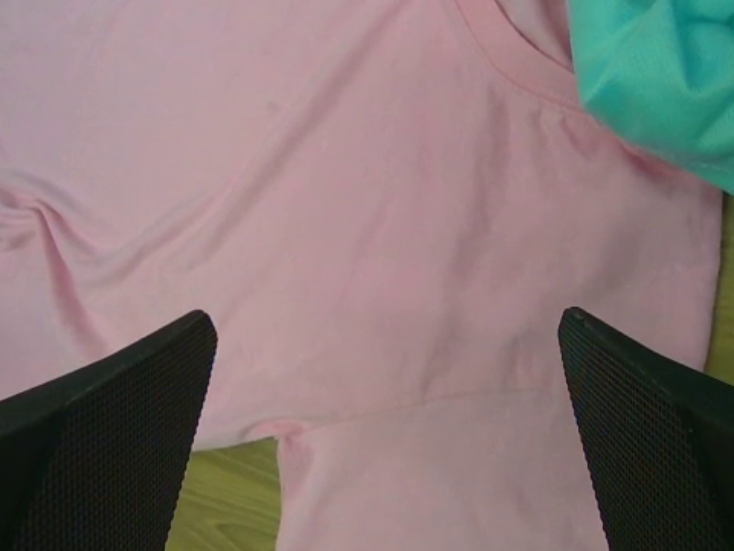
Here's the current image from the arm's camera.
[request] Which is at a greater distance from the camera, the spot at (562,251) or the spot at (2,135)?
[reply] The spot at (2,135)
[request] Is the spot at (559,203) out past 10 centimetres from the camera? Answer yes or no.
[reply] Yes
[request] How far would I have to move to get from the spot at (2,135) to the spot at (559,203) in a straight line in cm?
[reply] 50.3 centimetres
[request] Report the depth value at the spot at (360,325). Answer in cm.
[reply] 31.0 centimetres
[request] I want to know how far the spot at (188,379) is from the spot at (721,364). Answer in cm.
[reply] 19.0 centimetres
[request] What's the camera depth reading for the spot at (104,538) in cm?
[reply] 10.2 centimetres
